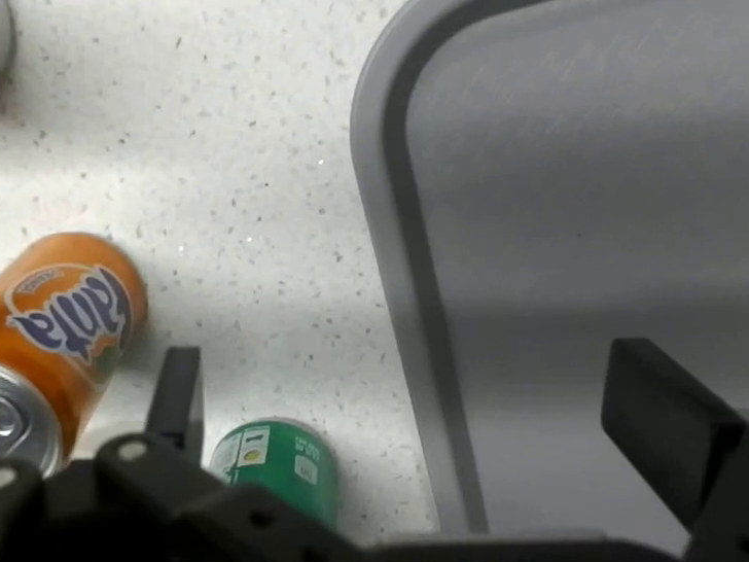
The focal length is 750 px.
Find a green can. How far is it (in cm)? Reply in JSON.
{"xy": [272, 454], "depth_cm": 30.2}
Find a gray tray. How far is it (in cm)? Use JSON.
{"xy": [633, 107], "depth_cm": 26.5}
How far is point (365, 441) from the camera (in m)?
0.333
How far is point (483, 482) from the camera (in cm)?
33.3
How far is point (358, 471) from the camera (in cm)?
34.0
